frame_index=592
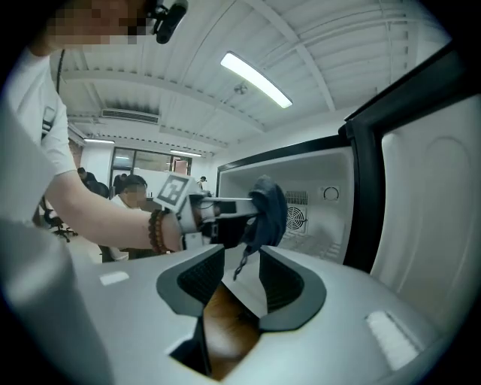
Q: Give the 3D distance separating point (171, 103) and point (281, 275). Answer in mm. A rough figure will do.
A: 3027
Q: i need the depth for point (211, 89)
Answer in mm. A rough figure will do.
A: 1605
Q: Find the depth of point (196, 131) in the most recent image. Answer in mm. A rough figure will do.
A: 3092
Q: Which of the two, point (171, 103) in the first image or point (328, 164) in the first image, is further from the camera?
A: point (171, 103) in the first image
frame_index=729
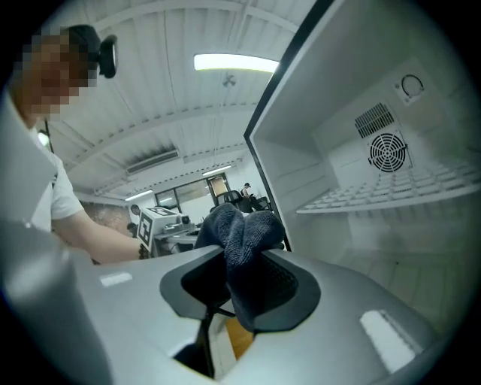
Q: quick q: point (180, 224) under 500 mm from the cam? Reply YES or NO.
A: YES
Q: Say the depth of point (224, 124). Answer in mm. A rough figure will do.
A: 2537
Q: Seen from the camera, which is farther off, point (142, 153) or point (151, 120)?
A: point (142, 153)
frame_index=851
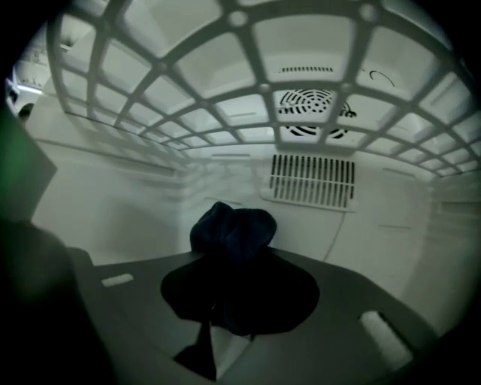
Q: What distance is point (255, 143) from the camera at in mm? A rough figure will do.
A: 102
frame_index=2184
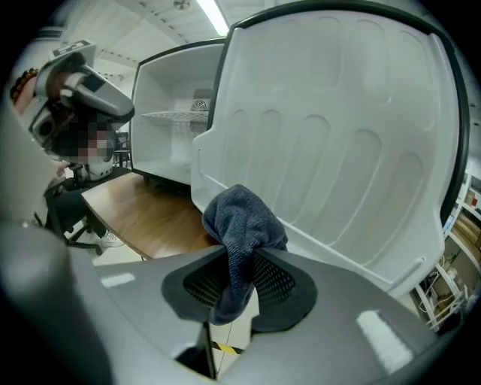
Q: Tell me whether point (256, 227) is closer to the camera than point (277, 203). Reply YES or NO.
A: YES
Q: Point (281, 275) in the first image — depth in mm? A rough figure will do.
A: 65
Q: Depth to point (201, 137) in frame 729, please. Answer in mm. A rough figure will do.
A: 2678
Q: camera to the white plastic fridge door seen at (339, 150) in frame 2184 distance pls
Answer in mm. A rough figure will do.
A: 91
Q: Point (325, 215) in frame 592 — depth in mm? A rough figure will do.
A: 303
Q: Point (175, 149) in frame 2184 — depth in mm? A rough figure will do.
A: 527
